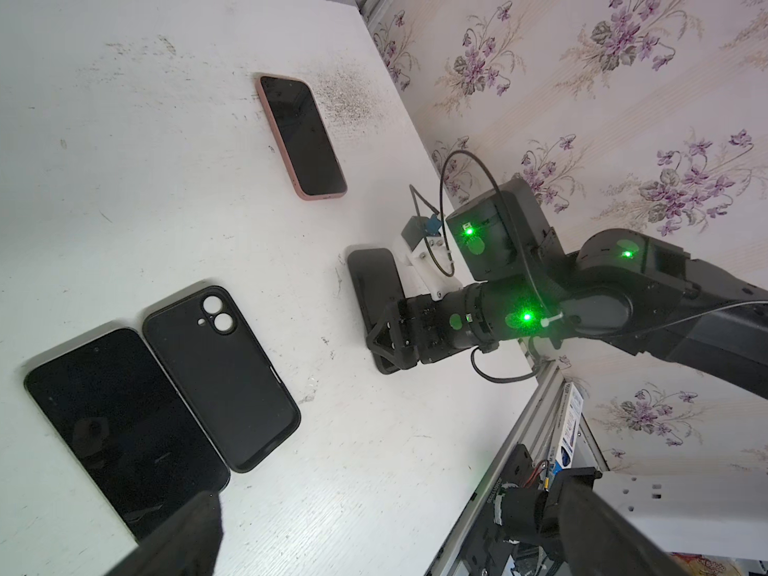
The phone case near x=261, y=92 would end up on which side, left or right, if the picture were turned through 360°?
[1] left
[2] right
-> 1
Would the NumPy slice img[:, :img.shape[1] // 2] include the black case near x=219, y=368?
[1] yes
[2] no
-> 1
